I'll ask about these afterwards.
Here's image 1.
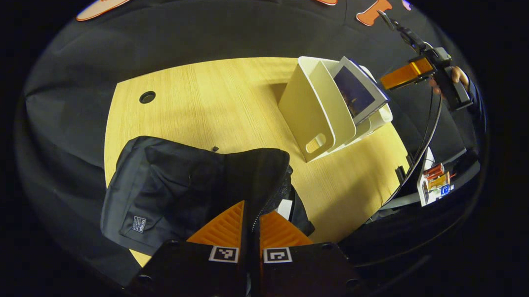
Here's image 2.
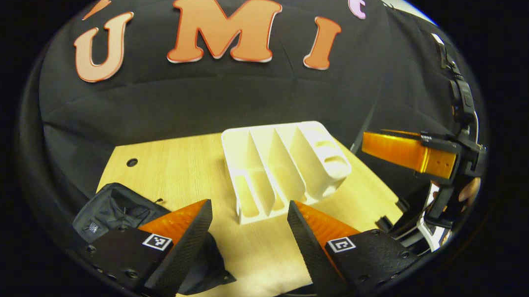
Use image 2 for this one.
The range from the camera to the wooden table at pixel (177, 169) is 52.9 cm.
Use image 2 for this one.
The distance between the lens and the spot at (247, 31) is 39.5 cm.
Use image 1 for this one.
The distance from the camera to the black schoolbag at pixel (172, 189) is 27.5 cm.
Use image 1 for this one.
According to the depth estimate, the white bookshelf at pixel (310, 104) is 34.8 cm from the camera.
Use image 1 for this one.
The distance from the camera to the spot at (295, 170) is 41.3 cm.
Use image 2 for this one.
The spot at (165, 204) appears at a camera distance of 39.6 cm.
